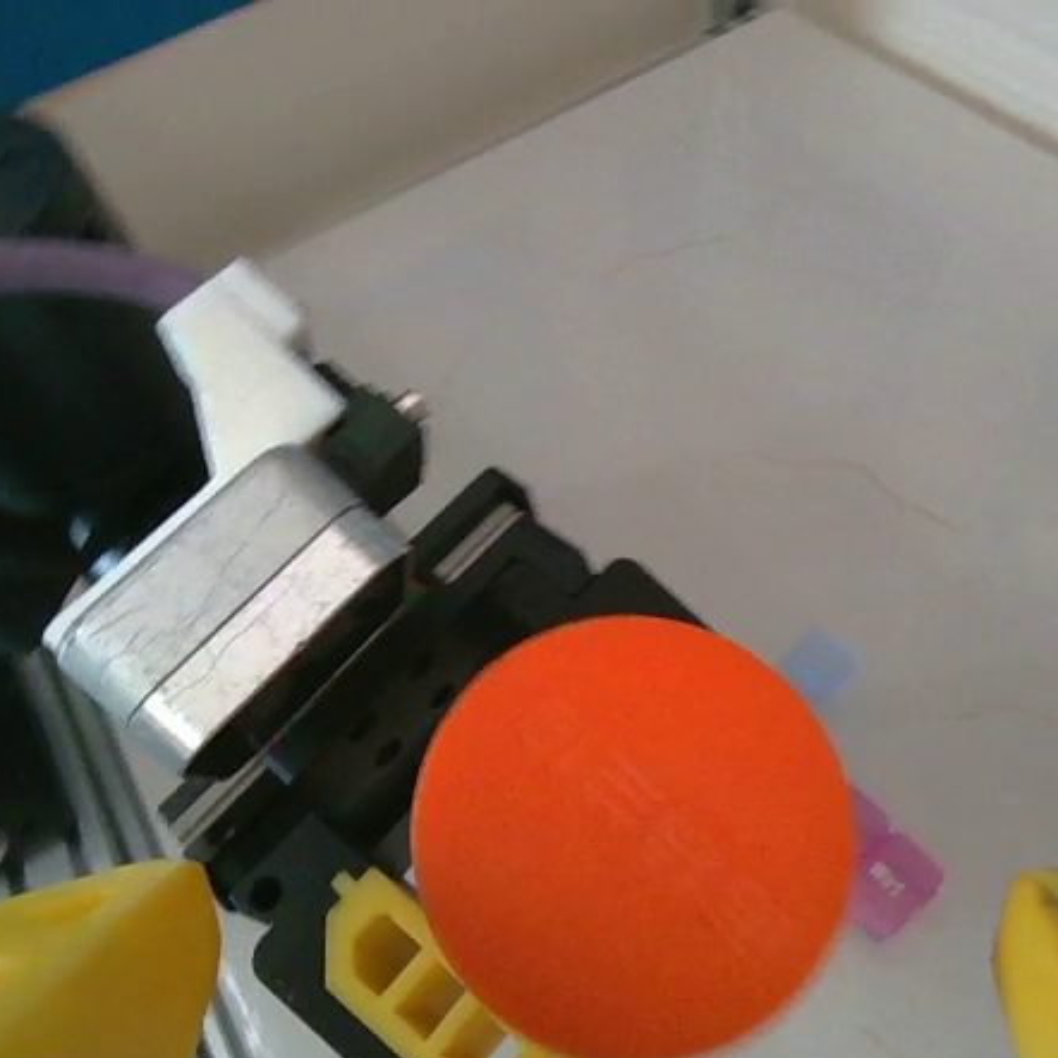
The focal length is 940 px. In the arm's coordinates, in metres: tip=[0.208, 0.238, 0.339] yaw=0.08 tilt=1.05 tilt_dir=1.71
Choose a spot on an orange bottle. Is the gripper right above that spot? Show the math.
Orange bottle: at (630, 838)
Going straight down, the gripper lands at: (609, 918)
Error right in the image ≈ 0.003 m
Error up in the image ≈ 0.008 m
Image right, in the arm's axes = (cos(yaw), sin(yaw)) = (cos(0.08), sin(0.08)) = (0.997, 0.080)
Image up, in the arm's axes = (-sin(yaw), cos(yaw)) = (-0.080, 0.997)
Move = error right · image right + error up · image up = 0.003 · (0.997, 0.080) + 0.008 · (-0.080, 0.997) = (0.002, 0.008) m
Target = tip + move = (0.208, 0.238) + (0.002, 0.008) = (0.210, 0.246) m
Length of the move = √(0.002² + 0.008²) = 0.008 m
Lined up (within 0.02 m)? 0.008 < 0.02, so yes
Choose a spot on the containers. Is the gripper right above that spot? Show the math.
Containers: at (894, 867)
Going straight down, the gripper lands at: (609, 918)
Error right in the image ≈ 0.092 m
Error up in the image ≈ 0.088 m
Image right, in the arm's axes = (cos(yaw), sin(yaw)) = (cos(0.08), sin(0.08)) = (0.997, 0.080)
Image up, in the arm's axes = (-sin(yaw), cos(yaw)) = (-0.080, 0.997)
Move = error right · image right + error up · image up = 0.092 · (0.997, 0.080) + 0.088 · (-0.080, 0.997) = (0.085, 0.095) m
Target = tip + move = (0.208, 0.238) + (0.085, 0.095) = (0.293, 0.333) m
Length of the move = √(0.085² + 0.095²) = 0.127 m
Lined up (within 0.02 m)? 0.127 ≥ 0.02, so no
